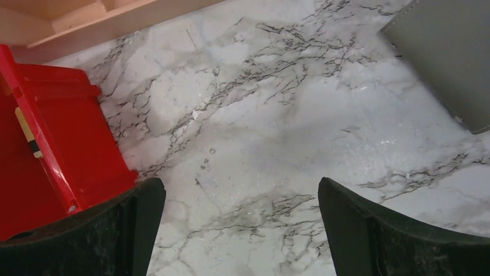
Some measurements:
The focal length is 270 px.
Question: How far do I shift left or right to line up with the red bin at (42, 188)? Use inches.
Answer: left 8 inches

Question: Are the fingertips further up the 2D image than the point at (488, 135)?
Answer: no

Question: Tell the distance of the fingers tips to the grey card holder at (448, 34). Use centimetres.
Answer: 18 centimetres

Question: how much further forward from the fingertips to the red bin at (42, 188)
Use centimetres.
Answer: 7 centimetres

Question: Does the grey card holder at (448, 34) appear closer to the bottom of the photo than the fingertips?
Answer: no

